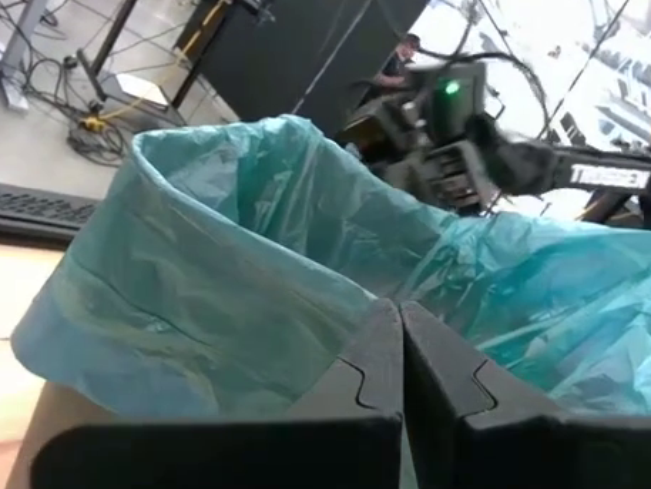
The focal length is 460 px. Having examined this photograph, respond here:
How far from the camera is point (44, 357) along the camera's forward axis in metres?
0.133

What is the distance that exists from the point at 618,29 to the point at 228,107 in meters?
3.047

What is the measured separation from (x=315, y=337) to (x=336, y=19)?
12.318 ft

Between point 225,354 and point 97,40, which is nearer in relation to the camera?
point 225,354

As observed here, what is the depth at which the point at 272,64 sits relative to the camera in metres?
3.772

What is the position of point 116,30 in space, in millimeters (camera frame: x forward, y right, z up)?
(2679, -1172, 1204)

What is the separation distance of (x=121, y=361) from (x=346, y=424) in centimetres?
11.0

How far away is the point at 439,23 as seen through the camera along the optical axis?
3.422 meters

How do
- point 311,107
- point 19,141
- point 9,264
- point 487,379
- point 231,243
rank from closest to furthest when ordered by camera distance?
point 487,379 < point 231,243 < point 9,264 < point 19,141 < point 311,107

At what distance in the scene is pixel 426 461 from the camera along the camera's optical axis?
0.249ft

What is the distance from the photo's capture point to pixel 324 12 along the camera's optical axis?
351.7 cm

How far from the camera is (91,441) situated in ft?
0.115

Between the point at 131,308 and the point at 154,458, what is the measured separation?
0.102 metres

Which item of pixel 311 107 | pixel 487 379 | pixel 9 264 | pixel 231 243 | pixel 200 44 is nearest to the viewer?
pixel 487 379

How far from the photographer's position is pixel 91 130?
7.930 ft

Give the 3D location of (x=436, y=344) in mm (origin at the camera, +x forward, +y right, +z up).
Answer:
(79, 19, -17)

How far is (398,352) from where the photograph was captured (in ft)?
0.250

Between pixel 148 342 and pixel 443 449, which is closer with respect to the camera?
pixel 443 449

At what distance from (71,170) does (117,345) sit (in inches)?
87.04

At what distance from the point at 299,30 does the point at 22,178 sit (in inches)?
98.60

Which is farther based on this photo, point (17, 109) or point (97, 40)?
point (97, 40)

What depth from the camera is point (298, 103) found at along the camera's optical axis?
365.2 cm

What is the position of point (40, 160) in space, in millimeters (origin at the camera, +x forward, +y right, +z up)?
(1978, -1163, 345)
